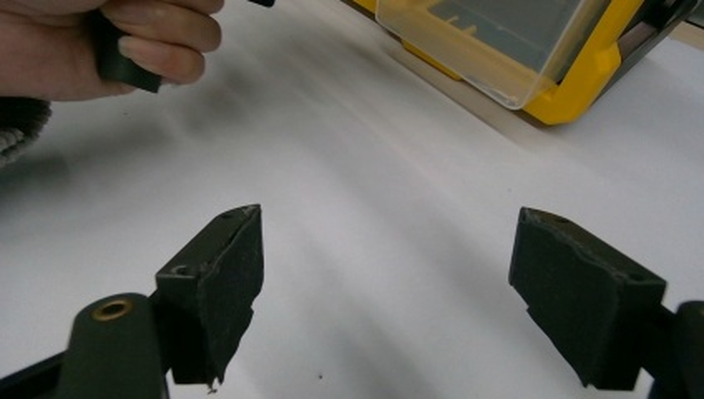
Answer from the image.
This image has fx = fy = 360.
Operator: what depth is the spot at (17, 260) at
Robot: I'd estimate 16.3 centimetres.
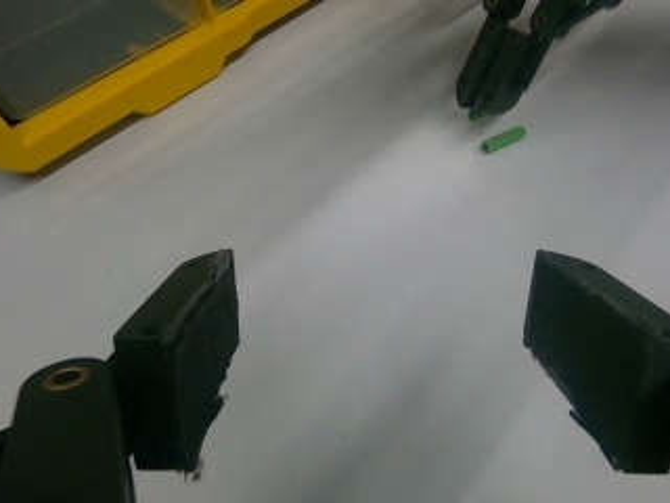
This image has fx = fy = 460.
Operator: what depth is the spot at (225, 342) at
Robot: I'd estimate 9.2 centimetres.
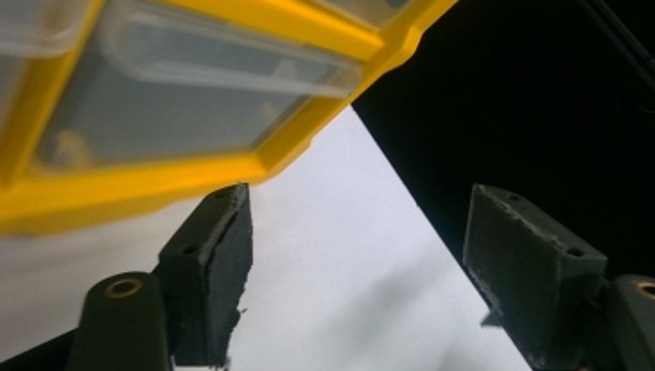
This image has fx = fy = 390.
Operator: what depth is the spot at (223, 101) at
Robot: I'd estimate 16.5 centimetres.
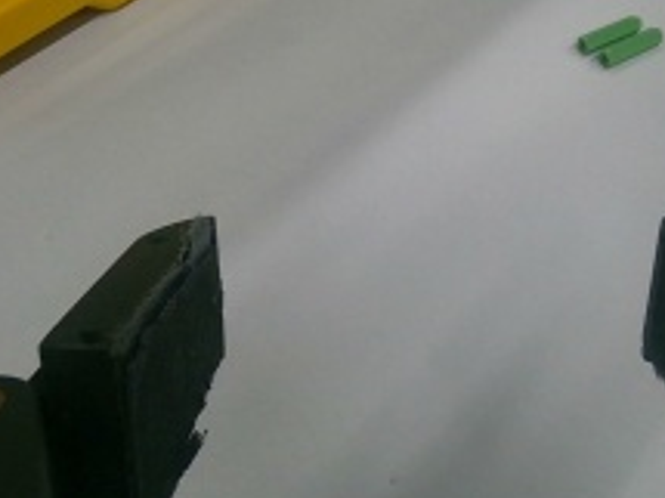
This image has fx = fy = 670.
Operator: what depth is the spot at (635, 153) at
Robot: I'd estimate 20.9 centimetres.
